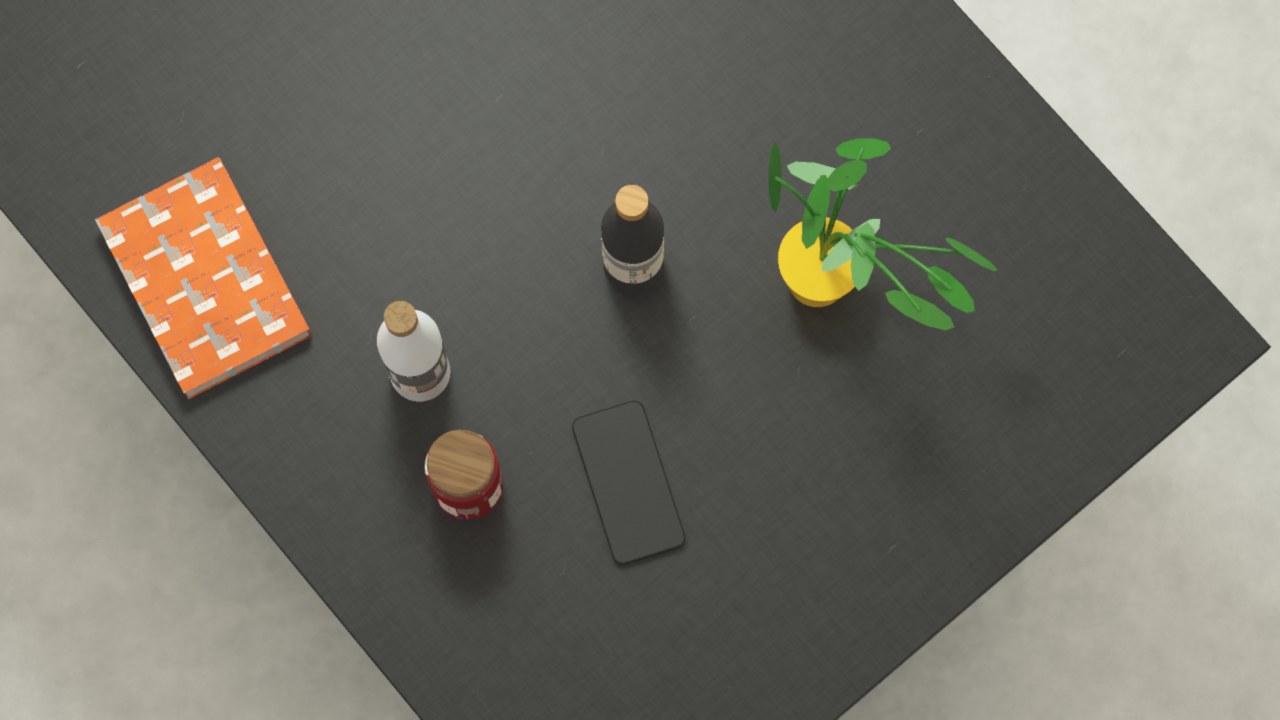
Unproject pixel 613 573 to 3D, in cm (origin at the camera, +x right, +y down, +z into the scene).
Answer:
(-2.6, 20.8, 278.1)

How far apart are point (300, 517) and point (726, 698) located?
452 millimetres

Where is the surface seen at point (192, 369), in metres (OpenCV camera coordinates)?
(-0.439, 0.009, 2.798)

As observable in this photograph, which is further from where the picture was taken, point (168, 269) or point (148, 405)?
point (148, 405)

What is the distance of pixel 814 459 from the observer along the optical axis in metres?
2.81

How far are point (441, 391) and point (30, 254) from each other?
102.9 centimetres

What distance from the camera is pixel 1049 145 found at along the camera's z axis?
2.88 m

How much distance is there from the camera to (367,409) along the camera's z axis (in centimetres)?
281.8

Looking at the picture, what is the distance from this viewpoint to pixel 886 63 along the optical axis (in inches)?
114.00

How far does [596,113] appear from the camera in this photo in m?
2.88

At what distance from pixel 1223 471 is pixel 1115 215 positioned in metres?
0.82

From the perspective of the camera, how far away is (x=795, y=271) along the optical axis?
2769 millimetres

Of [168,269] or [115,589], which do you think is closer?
[168,269]

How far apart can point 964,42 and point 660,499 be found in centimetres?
56.5

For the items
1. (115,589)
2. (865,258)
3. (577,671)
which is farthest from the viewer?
(115,589)

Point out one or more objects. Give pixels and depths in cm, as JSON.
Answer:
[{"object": "book", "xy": [203, 278], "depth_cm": 281.9}, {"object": "bottle", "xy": [413, 352], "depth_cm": 266.0}]

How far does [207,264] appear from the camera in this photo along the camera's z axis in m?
2.82

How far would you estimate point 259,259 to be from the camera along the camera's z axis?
9.261ft
